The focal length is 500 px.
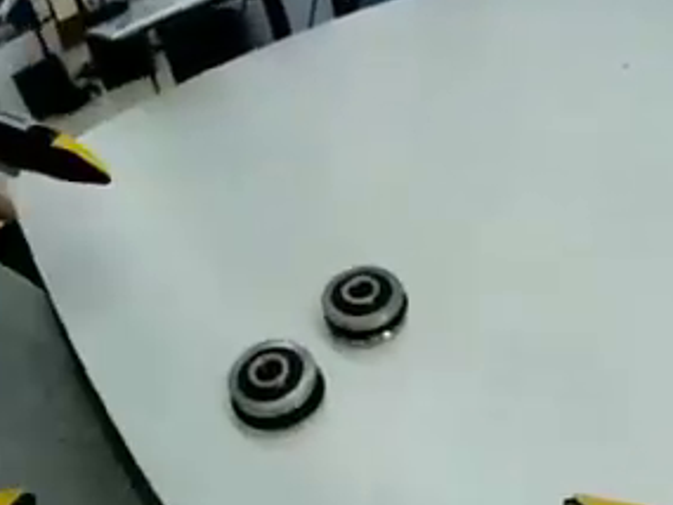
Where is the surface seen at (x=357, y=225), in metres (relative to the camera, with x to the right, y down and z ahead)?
(0.013, -0.017, 0.312)

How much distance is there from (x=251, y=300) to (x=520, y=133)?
0.237 m

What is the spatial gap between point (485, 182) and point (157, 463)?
0.847 ft

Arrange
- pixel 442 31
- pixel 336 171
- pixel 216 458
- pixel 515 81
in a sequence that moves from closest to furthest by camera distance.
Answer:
1. pixel 216 458
2. pixel 336 171
3. pixel 515 81
4. pixel 442 31

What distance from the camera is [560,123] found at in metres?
0.360

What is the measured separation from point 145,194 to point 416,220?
233mm

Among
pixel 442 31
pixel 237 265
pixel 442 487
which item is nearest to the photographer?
pixel 442 487

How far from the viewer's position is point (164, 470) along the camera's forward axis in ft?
0.676

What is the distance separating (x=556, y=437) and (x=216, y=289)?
205 millimetres

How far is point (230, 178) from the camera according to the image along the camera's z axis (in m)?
0.388

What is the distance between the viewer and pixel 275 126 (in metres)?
0.442

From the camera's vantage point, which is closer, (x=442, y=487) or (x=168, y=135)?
(x=442, y=487)

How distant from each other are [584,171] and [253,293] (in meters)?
0.234

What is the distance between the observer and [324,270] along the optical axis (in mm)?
287

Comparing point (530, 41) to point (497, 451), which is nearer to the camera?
point (497, 451)

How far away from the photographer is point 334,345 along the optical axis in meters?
0.245

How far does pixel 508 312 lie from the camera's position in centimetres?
23.8

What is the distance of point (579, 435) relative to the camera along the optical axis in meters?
0.182

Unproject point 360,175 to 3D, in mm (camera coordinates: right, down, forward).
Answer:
(17, -54, 353)

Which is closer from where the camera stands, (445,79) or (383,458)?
(383,458)

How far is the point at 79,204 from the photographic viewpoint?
41.8 cm

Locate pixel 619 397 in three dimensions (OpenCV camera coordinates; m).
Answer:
(0.126, 0.063, 0.190)

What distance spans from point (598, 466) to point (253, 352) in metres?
0.164
